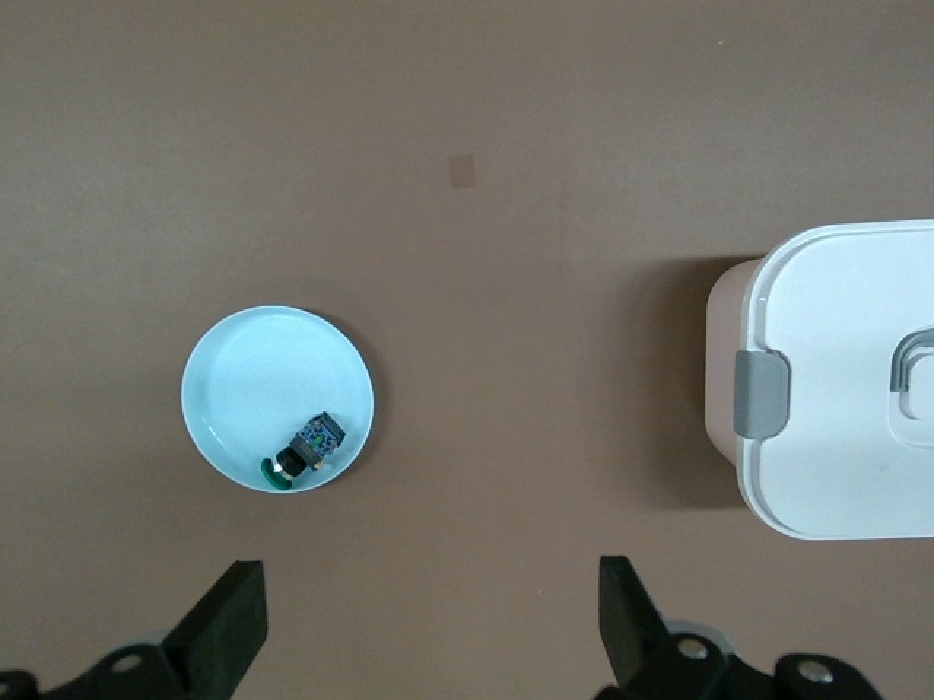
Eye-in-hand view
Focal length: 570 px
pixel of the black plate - No black plate visible
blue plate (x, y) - (235, 381)
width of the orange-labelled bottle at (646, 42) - No orange-labelled bottle in view
